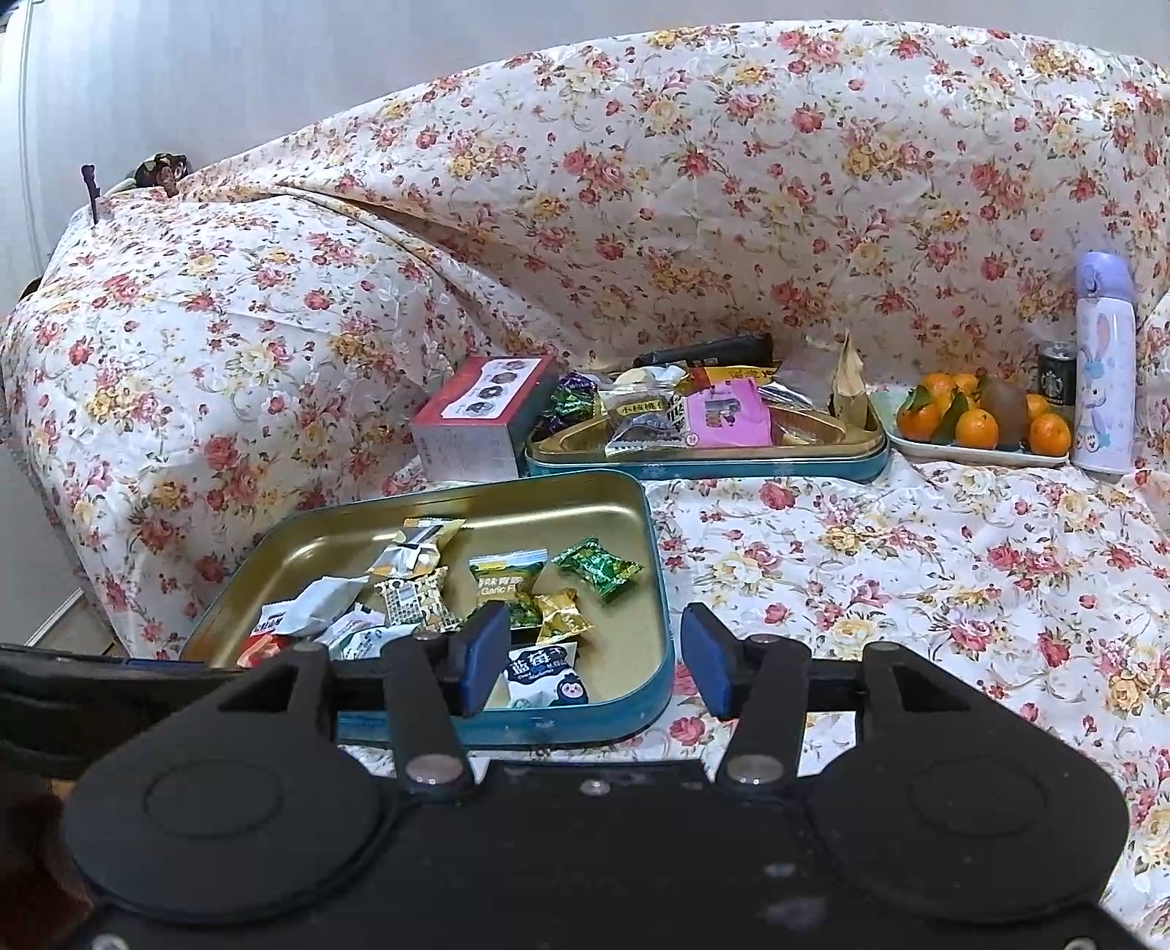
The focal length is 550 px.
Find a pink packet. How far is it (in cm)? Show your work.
Position in the image: (729, 413)
Edges: (686, 414), (768, 412)
Size in pixels = sqrt((768 - 686)^2 + (414 - 412)^2) = 82 px
True size ≈ 6.8 cm
Distance from the camera = focal length * true size / size in pixels = 550 * 6.8 / 82 = 45.6 cm
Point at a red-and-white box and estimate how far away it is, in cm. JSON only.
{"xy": [473, 427], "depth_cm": 45.4}
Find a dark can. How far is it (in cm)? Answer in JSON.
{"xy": [1058, 357], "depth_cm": 36.4}
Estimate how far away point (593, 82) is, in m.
0.413
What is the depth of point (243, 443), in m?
0.350
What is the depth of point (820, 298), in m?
0.486
